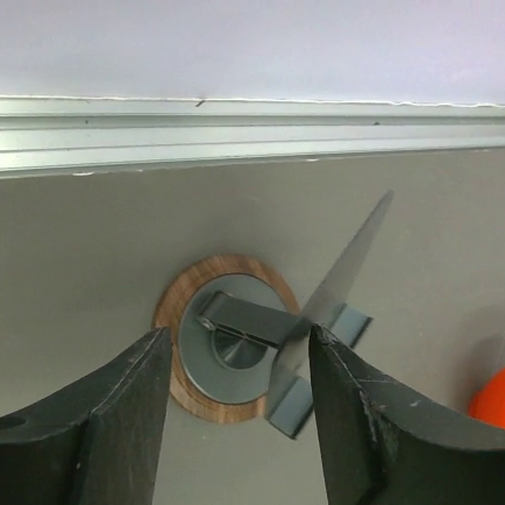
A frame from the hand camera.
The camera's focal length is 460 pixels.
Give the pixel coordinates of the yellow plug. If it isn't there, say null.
null

